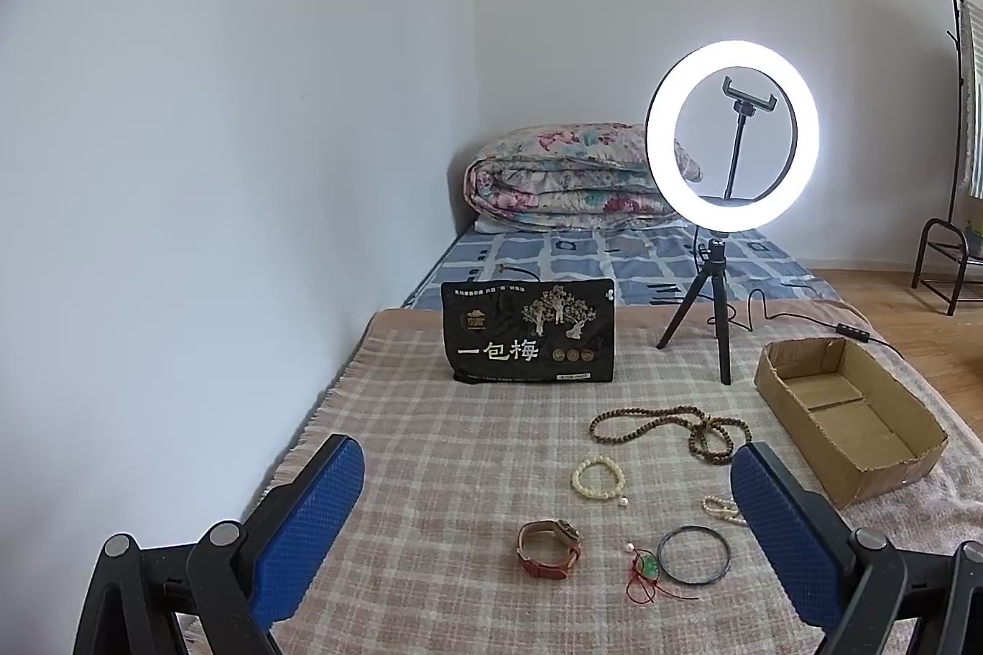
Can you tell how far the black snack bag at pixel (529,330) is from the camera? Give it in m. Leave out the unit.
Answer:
0.610
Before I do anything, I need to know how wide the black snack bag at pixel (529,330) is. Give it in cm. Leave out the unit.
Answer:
14.5
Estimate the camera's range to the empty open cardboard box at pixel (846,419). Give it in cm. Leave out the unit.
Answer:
48.3
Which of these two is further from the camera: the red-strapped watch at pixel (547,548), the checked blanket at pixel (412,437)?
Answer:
checked blanket
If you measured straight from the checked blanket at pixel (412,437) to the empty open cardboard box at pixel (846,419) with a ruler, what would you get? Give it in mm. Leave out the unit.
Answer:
575
